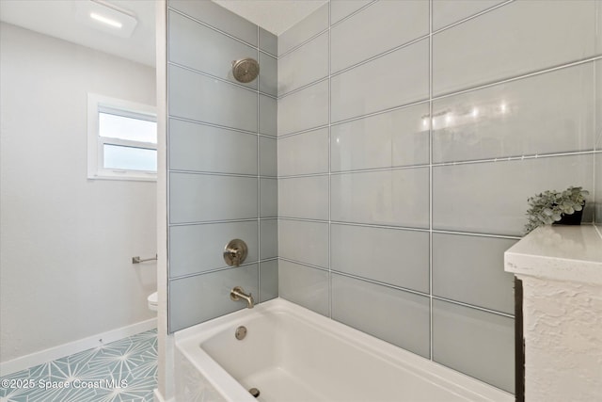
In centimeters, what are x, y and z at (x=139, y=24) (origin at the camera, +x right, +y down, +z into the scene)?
(-116, -127, 185)

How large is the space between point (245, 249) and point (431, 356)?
42.5 inches

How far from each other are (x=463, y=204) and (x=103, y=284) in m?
2.67

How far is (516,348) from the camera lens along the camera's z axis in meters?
0.37

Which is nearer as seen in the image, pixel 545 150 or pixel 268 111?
pixel 545 150

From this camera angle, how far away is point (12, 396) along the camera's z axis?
1.63 meters

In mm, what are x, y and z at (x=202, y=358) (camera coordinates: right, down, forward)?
(-445, 710, 1159)

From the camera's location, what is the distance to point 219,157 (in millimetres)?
1476

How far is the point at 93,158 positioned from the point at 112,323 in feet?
4.64

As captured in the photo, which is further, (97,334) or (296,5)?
(97,334)

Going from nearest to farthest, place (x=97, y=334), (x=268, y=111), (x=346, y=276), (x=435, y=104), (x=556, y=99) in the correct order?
1. (x=556, y=99)
2. (x=435, y=104)
3. (x=346, y=276)
4. (x=268, y=111)
5. (x=97, y=334)

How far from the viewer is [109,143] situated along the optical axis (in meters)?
2.22

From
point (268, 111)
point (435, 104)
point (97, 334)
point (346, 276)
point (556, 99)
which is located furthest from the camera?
point (97, 334)

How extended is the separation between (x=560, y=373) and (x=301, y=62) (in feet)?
5.60

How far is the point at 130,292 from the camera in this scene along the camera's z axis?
7.57 feet

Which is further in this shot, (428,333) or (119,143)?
(119,143)

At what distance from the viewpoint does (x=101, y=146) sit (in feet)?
7.13

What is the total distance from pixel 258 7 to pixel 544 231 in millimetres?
1715

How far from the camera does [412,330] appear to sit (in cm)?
112

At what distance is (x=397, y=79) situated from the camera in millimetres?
1161

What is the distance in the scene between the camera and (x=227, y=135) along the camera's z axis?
150 centimetres

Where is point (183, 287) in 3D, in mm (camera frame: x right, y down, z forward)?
(-612, 452, 1339)

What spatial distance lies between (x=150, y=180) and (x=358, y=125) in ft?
6.67
